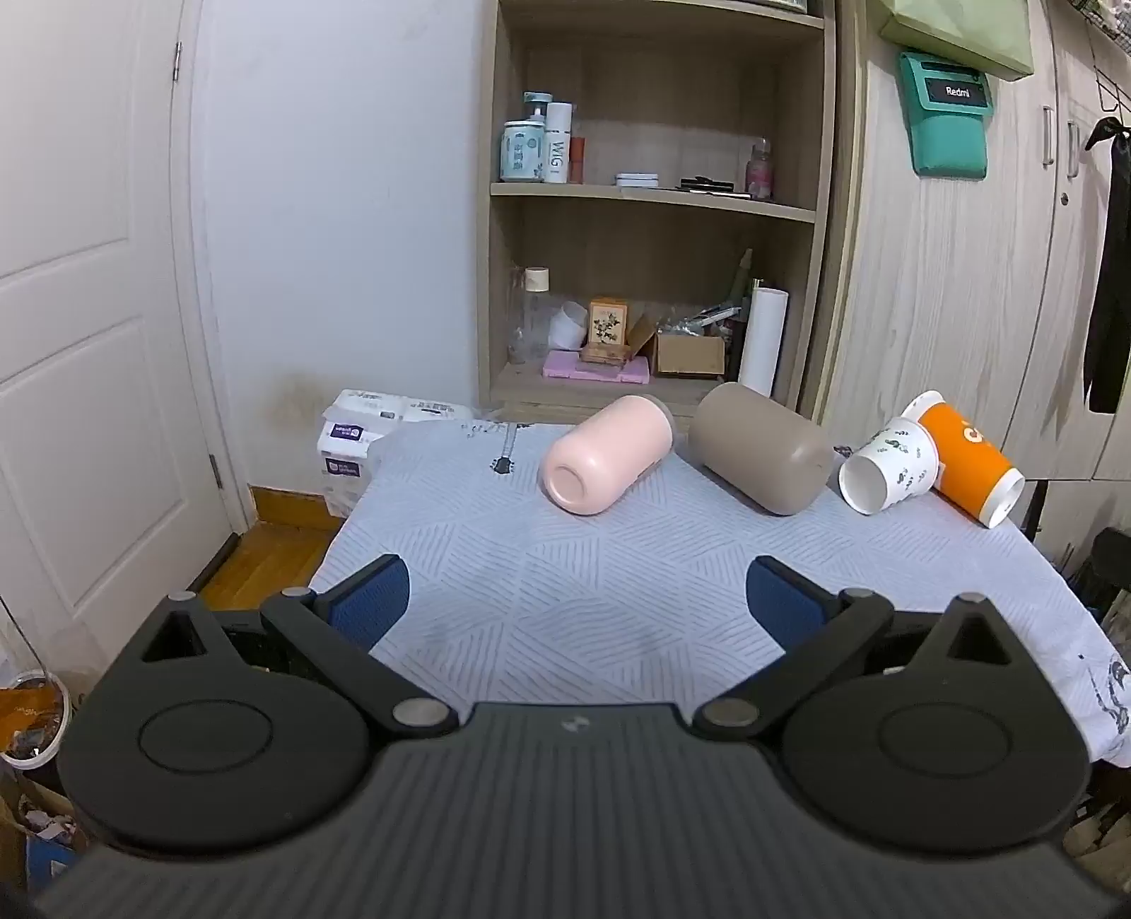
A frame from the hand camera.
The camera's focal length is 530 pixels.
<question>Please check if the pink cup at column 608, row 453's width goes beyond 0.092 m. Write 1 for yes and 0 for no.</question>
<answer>0</answer>
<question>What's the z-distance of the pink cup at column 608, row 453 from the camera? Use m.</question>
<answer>Close to 0.362 m.</answer>
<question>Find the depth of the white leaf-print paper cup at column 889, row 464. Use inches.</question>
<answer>Its depth is about 14.6 in.</answer>
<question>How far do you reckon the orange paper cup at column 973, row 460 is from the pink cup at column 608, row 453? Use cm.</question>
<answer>Straight line: 33.8 cm.</answer>
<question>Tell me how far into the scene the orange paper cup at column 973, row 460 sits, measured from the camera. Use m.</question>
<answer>Maybe 0.377 m.</answer>
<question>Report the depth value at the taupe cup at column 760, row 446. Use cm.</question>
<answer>Estimated at 37.3 cm.</answer>
